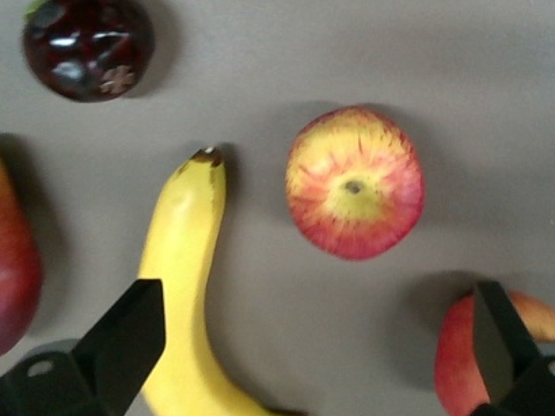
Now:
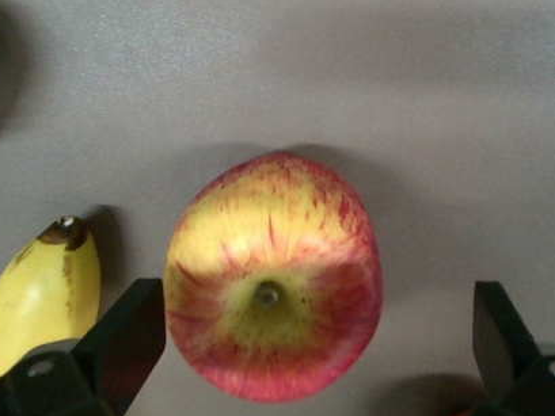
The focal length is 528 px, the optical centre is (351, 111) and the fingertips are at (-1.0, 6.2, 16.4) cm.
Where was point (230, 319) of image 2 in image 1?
[331, 201]
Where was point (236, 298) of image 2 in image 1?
[336, 188]
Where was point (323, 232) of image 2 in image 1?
[391, 148]
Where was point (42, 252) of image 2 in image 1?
[195, 167]
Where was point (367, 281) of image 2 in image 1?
[416, 181]
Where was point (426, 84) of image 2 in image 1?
[453, 64]
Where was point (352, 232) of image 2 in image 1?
[407, 150]
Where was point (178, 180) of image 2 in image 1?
[279, 126]
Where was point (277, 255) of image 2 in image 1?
[363, 161]
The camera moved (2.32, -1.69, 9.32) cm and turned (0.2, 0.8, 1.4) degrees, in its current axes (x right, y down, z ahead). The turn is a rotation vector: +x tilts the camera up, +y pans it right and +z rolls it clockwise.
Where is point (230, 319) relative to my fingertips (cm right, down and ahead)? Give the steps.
Same point in image 1: (331, 201)
Lens distortion: small
With the camera's turn undone = (331, 201) rotated by (-0.2, -0.8, -1.4) degrees = (326, 204)
Parallax in y = 204 - 319 = -115 px
Pixels from centre = 204 - 111 = 93 px
Depth = (focal length * move down - pixels from centre * move ahead) / parallax = (528 * (-1.69) - 93 * 9.32) / (-115) = (-892.32 - 866.76) / (-115) = -1759.08 / (-115) = 15.3 cm
Right of the camera = (x - centre x) * depth / focal length = (230 - 351) * 15.3 / 528 = -3.5 cm
Down from the camera = (y - centre y) * depth / focal length = (319 - 111) * 15.3 / 528 = 6.0 cm
Offset = (right, down, depth) - fingertips = (-3.5, 6.0, 15.3) - (-1.0, 6.2, 16.4) = (-2.5, -0.2, -1.1) cm
Between the fingers? maybe
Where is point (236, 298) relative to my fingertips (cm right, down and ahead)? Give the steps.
Same point in image 1: (336, 188)
Lens distortion: small
With the camera's turn undone = (336, 188) rotated by (-0.2, -0.8, -1.4) degrees = (331, 190)
Parallax in y = 190 - 298 = -108 px
Pixels from centre = 190 - 111 = 79 px
Depth = (focal length * move down - pixels from centre * move ahead) / parallax = (528 * (-1.69) - 79 * 9.32) / (-108) = (-892.32 - 736.28) / (-108) = -1628.6 / (-108) = 15.1 cm
Right of the camera = (x - centre x) * depth / focal length = (236 - 351) * 15.1 / 528 = -3.3 cm
Down from the camera = (y - centre y) * depth / focal length = (298 - 111) * 15.1 / 528 = 5.3 cm
Offset = (right, down, depth) - fingertips = (-3.3, 5.3, 15.1) - (-1.0, 6.2, 16.4) = (-2.3, -0.9, -1.3) cm
Between the fingers? maybe
